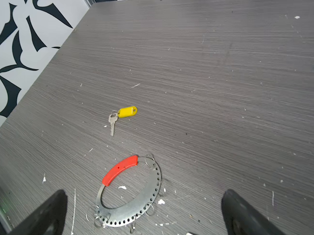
the yellow key tag seen at x=127, y=112 side-to-side offset from the fingertips (cm; use signs: + is right) = -3.7
the yellow key tag seen at x=127, y=112 approach-axis distance ahead of gripper (cm) = 26.0
lateral move to align with the silver key seen at x=112, y=122 (cm; positive means right) = -7.2
the silver key seen at x=112, y=122 camera range (cm) = 37.2
